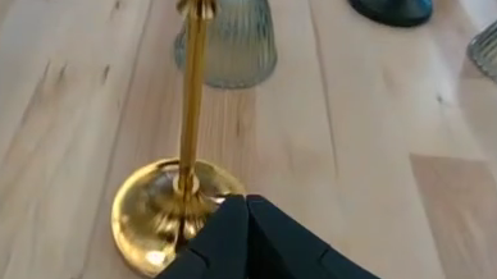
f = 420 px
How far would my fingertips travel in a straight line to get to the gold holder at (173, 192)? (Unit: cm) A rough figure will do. around 8 centimetres
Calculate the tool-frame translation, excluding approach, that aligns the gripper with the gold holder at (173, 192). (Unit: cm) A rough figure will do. 3 centimetres left, then 3 centimetres down
